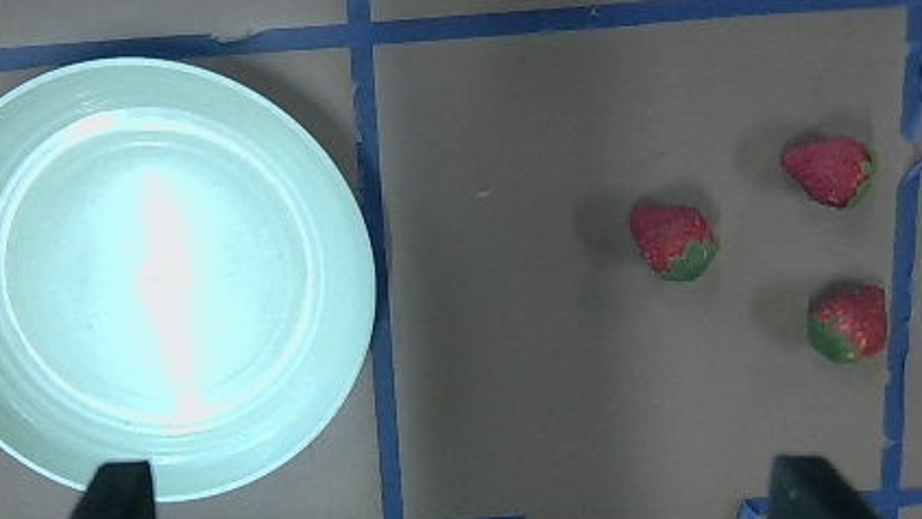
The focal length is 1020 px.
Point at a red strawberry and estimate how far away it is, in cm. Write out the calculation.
Position in the image: (676, 240)
Edges: (635, 240), (718, 245)
Apparent size = sqrt((718 - 635)^2 + (245 - 240)^2) = 83 px
Physical size ≈ 3.4 cm
Distance = focal length * physical size / apparent size = 1020 * 3.4 / 83 = 41.8 cm
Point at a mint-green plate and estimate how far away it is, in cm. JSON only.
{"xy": [142, 258], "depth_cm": 45.4}
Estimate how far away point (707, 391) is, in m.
0.48
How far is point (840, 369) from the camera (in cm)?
47.6
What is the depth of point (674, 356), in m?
0.47
